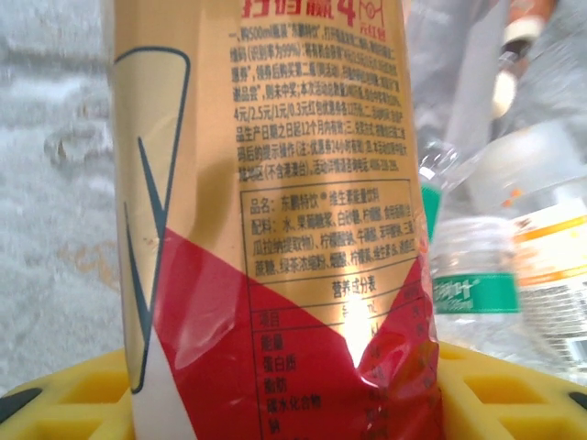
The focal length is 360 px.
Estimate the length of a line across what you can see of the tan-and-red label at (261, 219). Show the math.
True size ≈ 5.8 cm
Edges: (117, 228), (423, 211)
Size in pixels = √((423 - 117)² + (228 - 211)²) = 306 px
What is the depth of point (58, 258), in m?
0.176
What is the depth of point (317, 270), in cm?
6.0
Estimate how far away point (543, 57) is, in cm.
27.7
